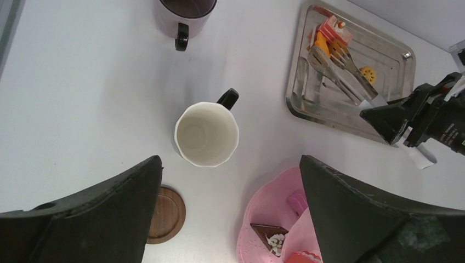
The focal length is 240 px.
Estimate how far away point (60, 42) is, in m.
0.343
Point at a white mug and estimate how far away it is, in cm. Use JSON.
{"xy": [205, 128], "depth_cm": 39.1}
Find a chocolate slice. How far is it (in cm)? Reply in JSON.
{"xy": [265, 231], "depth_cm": 41.6}
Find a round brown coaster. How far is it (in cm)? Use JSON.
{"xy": [168, 218], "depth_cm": 38.0}
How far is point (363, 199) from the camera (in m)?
0.079
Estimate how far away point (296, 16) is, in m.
0.487
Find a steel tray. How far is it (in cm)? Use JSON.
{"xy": [318, 103], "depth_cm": 49.6}
